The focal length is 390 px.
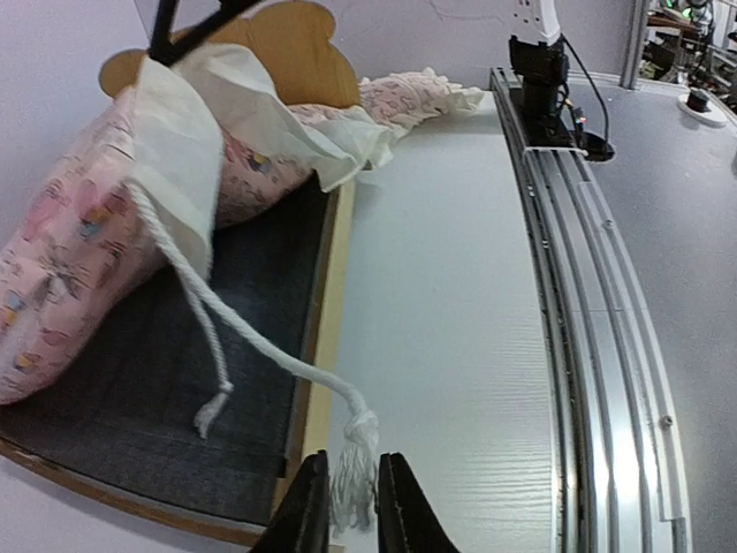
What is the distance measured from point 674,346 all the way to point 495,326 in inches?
7.49

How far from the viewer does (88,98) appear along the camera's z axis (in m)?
0.586

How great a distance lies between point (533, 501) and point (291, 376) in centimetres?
21.5

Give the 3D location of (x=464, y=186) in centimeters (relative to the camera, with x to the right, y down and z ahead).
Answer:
(14.4, -11.2, 50.6)

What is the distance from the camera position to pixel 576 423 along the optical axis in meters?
0.281

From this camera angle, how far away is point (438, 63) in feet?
2.342

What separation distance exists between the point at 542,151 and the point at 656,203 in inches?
7.31

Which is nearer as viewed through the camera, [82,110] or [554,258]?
[554,258]

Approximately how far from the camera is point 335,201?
375 millimetres

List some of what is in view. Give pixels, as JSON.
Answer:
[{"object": "white twisted cord", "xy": [259, 346]}]

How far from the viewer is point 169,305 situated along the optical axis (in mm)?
347

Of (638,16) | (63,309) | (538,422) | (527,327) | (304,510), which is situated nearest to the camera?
(304,510)

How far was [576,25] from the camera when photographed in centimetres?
60.1

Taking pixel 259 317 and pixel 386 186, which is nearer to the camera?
pixel 259 317

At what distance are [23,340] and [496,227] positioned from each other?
493 mm

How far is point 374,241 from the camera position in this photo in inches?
18.22

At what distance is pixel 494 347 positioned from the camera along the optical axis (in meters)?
0.347

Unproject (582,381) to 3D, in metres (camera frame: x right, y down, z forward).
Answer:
(0.199, 0.099, 0.300)
